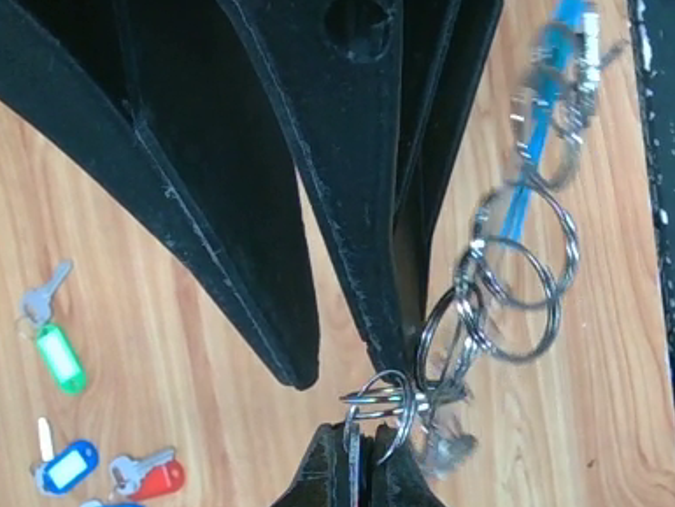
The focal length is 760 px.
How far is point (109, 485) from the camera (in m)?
0.49
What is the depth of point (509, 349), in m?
0.40
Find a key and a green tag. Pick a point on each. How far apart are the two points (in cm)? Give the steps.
Key: pixel (37, 299), depth ≈ 49.1 cm
Green tag: pixel (63, 365), depth ≈ 48.9 cm
Offset in the image plane ≈ 4.7 cm
Depth offset = 49.1 - 48.9 = 0.2 cm
Total distance = sqrt(offset in the image plane^2 + depth offset^2) = sqrt(4.7^2 + 0.2^2) = 4.7 cm
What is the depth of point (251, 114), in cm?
13.6
